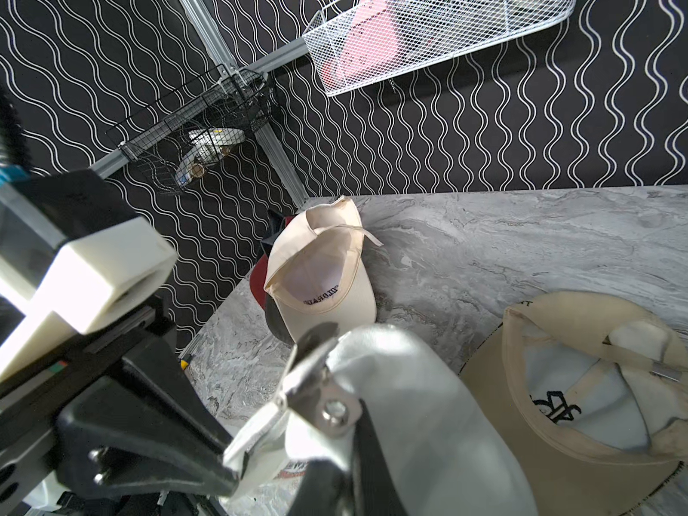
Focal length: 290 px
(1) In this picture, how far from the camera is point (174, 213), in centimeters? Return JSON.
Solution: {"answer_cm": 75.2}
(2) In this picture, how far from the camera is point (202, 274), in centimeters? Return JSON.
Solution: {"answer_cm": 82.1}
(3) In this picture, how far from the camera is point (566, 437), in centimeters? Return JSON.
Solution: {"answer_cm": 32.4}
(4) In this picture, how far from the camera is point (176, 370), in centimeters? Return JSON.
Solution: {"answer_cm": 14.9}
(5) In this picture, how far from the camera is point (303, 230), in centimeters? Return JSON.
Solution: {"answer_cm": 54.7}
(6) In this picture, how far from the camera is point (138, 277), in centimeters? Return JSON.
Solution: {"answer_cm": 10.0}
